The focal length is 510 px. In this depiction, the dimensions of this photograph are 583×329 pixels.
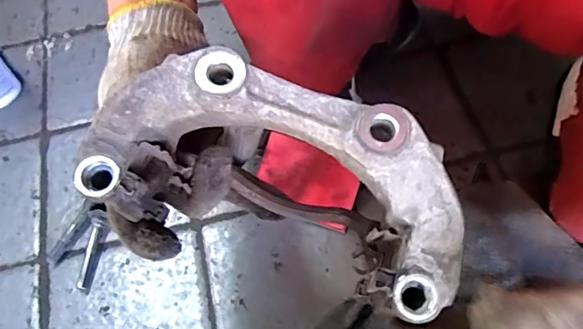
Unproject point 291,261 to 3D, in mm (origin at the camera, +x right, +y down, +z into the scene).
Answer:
(0, 92, 483)

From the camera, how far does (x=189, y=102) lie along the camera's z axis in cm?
24.2

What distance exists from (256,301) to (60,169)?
0.868ft

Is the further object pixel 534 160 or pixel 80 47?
pixel 80 47

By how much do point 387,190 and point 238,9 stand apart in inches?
7.29

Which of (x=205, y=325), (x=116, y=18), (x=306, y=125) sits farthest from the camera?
(x=205, y=325)

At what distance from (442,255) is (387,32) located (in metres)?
0.33

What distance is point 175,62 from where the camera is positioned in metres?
0.25

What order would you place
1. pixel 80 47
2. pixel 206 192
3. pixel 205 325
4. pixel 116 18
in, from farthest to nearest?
pixel 80 47, pixel 205 325, pixel 116 18, pixel 206 192

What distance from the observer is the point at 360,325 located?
43.0 centimetres

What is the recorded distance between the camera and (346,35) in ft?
1.47

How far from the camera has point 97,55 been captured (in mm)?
633

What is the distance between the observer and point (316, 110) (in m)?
0.25

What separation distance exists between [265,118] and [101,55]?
0.46 m

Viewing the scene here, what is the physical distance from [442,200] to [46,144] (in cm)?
48.2

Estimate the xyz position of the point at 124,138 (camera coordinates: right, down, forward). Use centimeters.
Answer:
(-8.2, -1.3, 24.8)

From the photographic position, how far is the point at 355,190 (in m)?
0.50

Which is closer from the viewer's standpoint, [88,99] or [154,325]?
[154,325]

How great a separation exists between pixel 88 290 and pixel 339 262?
23.7cm

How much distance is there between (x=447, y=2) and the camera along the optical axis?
49.9cm

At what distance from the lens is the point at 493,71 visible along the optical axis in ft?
1.95

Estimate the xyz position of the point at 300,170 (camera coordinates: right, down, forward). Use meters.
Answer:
(0.009, 0.006, 0.502)

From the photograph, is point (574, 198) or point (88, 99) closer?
point (574, 198)
